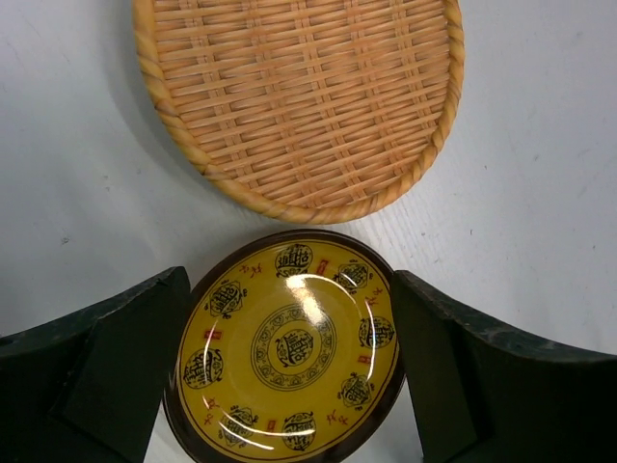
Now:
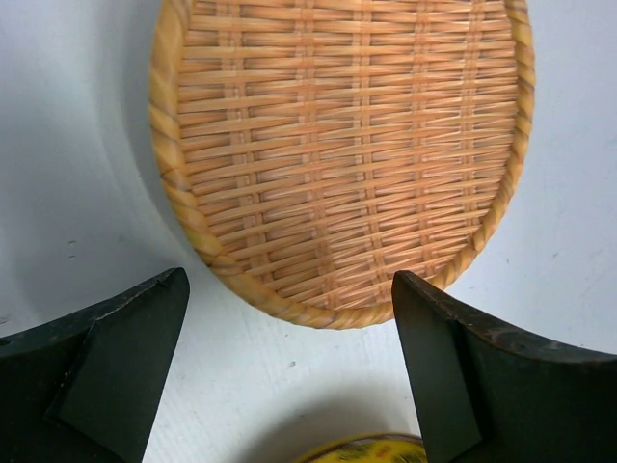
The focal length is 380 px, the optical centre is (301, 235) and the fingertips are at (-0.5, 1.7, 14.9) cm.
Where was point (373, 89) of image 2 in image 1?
[314, 27]
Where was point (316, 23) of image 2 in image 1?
out of view
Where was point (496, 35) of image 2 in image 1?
out of view
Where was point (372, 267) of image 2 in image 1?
[344, 172]
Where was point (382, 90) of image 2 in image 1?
[322, 26]
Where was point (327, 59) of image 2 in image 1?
[269, 8]
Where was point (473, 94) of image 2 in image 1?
[404, 16]
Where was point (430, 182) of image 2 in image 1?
[383, 97]
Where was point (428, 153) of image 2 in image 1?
[376, 73]
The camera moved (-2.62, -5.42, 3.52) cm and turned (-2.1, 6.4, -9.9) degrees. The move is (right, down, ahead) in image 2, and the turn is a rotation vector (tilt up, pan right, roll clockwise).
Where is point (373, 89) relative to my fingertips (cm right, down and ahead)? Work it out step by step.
In image 1: (314, 27)
Lens distortion: small
Corrected for the turn = (314, 27) rotated by (2.1, -6.4, 9.9) degrees = (309, 11)
Shift in y = 11 - 89 = -78 px
Pixels from centre = 11 - 235 = -224 px
Depth = (focal length * move down - pixels from centre * move ahead) / shift = (380 * (-5.42) - (-224) * 3.52) / (-78) = (-2059.6 - (-788.48)) / (-78) = -1271.12 / (-78) = 16.3 cm
Right of the camera = (x - centre x) * depth / focal length = (373 - 301) * 16.3 / 380 = 3.1 cm
Down from the camera = (y - centre y) * depth / focal length = (89 - 235) * 16.3 / 380 = -6.3 cm
Offset = (right, down, depth) - fingertips = (3.1, -6.3, 16.3) - (-0.5, 1.7, 14.9) = (3.6, -8.0, 1.4) cm
Is that point where the fingertips would close? no
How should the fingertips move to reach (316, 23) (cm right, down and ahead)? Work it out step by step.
In image 1: out of view, so can't triangulate
Estimated depth ~ 13.8 cm
Right of the camera = (x - centre x) * depth / focal length = (316 - 301) * 13.8 / 380 = 0.5 cm
Down from the camera = (y - centre y) * depth / focal length = (23 - 235) * 13.8 / 380 = -7.7 cm
Offset = (right, down, depth) - fingertips = (0.5, -7.7, 13.8) - (-0.5, 1.7, 14.9) = (1.0, -9.4, -1.1) cm
Is that point where the fingertips would close? no
